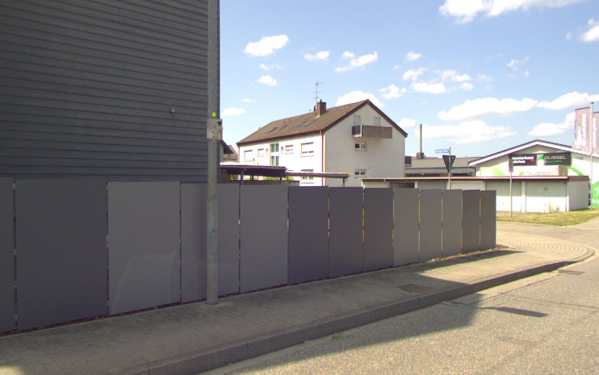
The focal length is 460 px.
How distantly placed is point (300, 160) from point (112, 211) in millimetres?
45590

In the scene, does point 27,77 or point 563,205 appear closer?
point 27,77

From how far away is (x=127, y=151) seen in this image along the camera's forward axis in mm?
7945

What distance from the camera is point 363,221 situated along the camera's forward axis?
794 centimetres

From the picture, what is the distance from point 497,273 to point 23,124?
8.23m

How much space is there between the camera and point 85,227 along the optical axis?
15.2ft

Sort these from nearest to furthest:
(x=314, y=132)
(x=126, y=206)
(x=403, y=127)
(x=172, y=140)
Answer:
(x=126, y=206), (x=172, y=140), (x=314, y=132), (x=403, y=127)

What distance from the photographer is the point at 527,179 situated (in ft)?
111

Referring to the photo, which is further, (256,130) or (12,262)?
(256,130)

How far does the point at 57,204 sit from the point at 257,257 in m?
2.75

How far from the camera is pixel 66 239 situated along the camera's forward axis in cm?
450

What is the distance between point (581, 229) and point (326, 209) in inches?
647

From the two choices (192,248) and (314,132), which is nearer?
(192,248)

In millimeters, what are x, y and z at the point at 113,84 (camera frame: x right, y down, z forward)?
(-3249, -1734, 7759)

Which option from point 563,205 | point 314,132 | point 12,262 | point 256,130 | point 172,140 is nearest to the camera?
point 12,262

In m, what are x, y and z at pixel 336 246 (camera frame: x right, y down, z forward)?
(0.58, 0.92, 7.44)

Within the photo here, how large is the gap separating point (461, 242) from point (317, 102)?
4427 centimetres

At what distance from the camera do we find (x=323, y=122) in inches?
1898

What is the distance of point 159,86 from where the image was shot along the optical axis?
8.34 metres

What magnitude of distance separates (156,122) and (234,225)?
3.39 metres

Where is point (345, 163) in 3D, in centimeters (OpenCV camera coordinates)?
(466, -239, 4773)

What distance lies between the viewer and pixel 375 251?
26.8 feet

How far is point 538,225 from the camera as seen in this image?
70.7 ft
